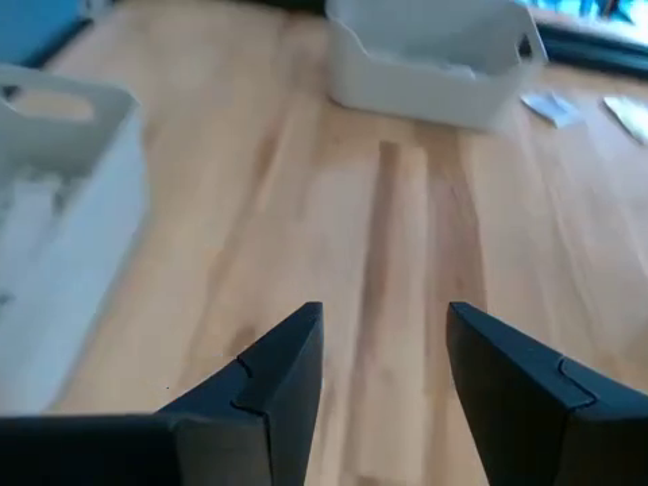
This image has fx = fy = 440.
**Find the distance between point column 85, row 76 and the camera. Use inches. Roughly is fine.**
16in

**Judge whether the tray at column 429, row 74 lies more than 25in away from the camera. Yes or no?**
No

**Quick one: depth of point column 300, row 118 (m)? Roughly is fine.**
0.41m

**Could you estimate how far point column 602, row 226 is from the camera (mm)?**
357mm

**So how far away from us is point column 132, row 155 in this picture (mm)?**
272mm

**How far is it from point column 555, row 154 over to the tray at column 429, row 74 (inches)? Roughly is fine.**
6in

